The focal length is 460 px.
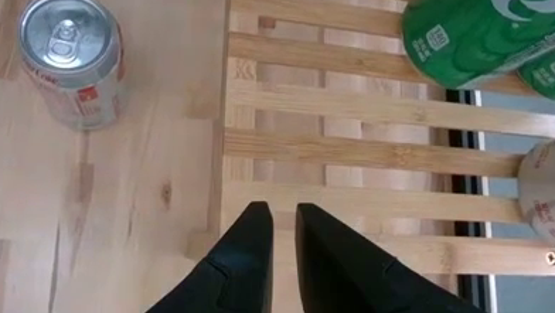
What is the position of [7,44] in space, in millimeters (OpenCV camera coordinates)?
(-226, -94, 368)

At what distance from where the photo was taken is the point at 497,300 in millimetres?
448

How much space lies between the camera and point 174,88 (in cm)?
40.2

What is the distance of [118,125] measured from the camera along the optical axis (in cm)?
38.3

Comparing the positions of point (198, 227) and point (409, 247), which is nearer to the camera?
point (409, 247)

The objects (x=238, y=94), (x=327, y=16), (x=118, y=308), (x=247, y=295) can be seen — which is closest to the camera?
(x=247, y=295)

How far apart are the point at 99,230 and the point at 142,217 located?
0.114 feet

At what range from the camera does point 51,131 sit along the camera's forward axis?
0.367m

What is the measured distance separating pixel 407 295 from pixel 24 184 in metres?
0.362

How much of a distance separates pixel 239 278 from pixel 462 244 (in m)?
0.222

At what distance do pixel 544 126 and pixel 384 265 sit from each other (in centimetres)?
26.4

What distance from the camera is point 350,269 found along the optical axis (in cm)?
7.3

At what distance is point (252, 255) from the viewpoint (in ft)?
0.254

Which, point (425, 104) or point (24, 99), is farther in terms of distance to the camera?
point (24, 99)

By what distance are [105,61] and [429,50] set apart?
0.616 ft

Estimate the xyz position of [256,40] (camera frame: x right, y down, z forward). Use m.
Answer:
(-0.012, -0.063, 0.250)

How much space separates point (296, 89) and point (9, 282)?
0.266 m

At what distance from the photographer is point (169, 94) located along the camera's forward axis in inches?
15.74

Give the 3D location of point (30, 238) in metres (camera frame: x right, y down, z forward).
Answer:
(-0.193, 0.064, 0.348)

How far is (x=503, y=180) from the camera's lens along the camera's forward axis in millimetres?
282

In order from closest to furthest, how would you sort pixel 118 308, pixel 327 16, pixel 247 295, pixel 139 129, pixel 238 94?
pixel 247 295 → pixel 238 94 → pixel 327 16 → pixel 118 308 → pixel 139 129

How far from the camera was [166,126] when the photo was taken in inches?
15.51

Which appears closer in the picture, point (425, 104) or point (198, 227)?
point (425, 104)
